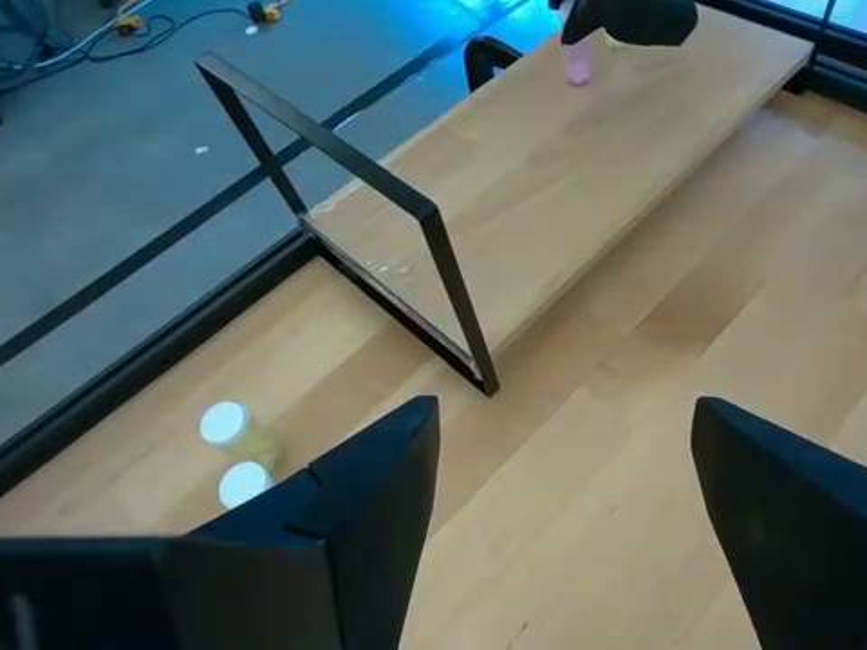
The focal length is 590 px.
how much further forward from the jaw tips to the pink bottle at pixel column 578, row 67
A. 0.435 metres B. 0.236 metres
A

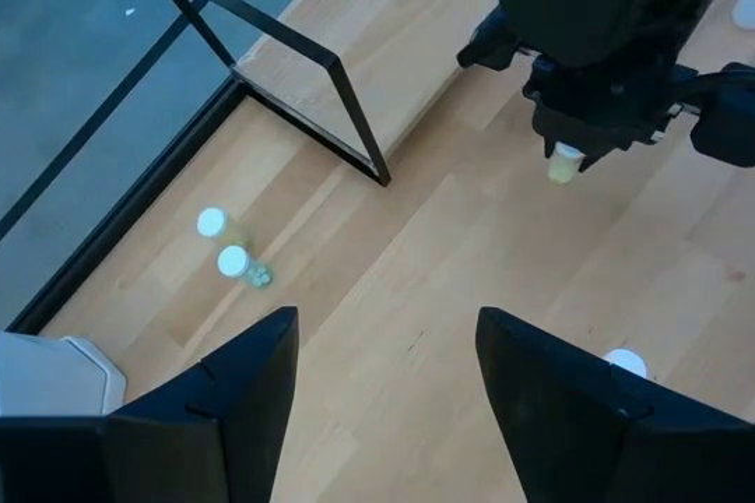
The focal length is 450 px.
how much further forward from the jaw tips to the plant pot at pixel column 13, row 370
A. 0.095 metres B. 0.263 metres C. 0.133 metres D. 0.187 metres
D

